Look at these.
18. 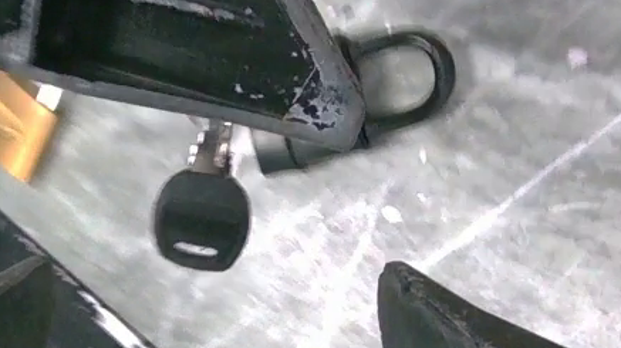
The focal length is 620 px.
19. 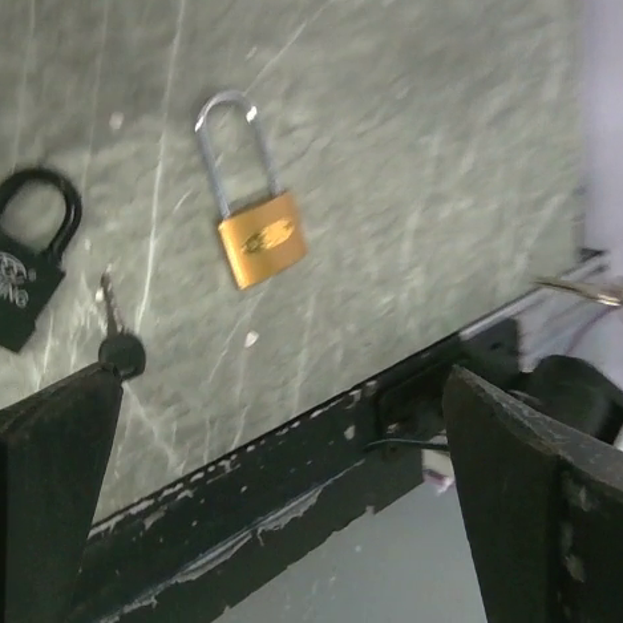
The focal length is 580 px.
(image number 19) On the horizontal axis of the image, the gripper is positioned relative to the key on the right.
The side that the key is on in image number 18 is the left.
